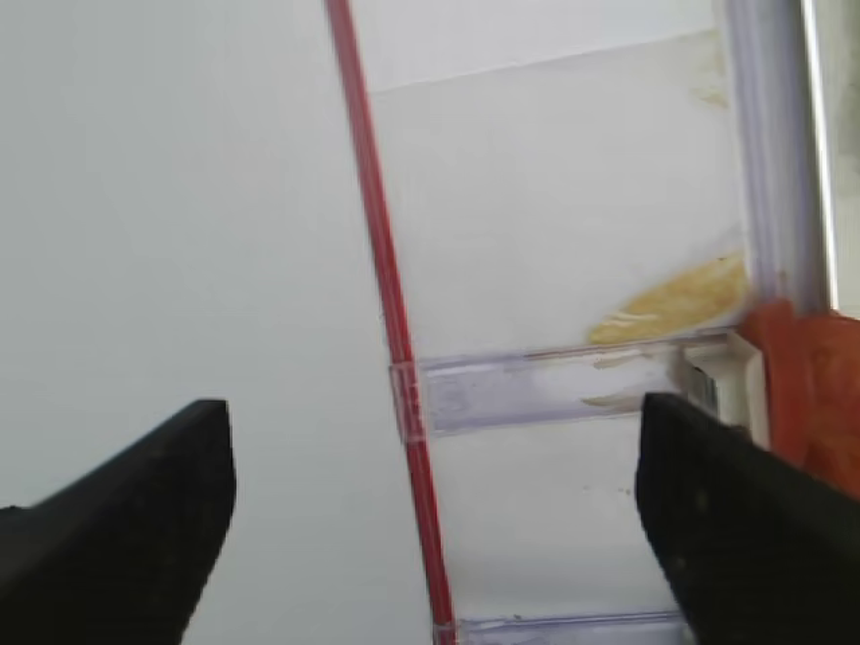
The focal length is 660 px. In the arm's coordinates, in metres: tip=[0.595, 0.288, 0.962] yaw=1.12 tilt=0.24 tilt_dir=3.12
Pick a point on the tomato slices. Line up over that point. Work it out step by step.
Tomato slices: pixel (806, 390)
Going straight down, the gripper lands at: (470, 291)
Error right in the picture ≈ 0.125 m
Error up in the picture ≈ -0.027 m
Picture right, in the arm's axes = (cos(yaw), sin(yaw)) = (cos(1.12), sin(1.12)) = (0.436, 0.900)
Picture up, in the arm's axes = (-sin(yaw), cos(yaw)) = (-0.900, 0.436)
Move = error right × picture right + error up × picture up = 0.125 × (0.436, 0.900) + (-0.027) × (-0.900, 0.436) = (0.079, 0.101) m
New position = tip + move = (0.595, 0.288) + (0.079, 0.101) = (0.674, 0.389) m
Length of the move = √(0.079² + 0.101²) = 0.128 m
Lined up before the move (within 0.02 m)? 0.128 ≥ 0.02, so no
